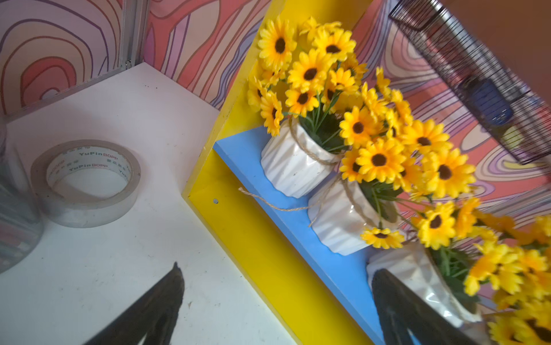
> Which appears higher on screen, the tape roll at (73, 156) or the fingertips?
The tape roll at (73, 156).
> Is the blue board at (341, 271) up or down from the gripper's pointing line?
Down.
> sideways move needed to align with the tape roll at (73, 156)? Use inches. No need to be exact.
10 in to the left.
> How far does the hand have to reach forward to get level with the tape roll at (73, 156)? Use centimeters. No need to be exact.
Around 16 cm.
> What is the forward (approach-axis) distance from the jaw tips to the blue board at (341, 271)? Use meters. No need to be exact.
Around 0.10 m.
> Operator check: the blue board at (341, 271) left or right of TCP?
Right.
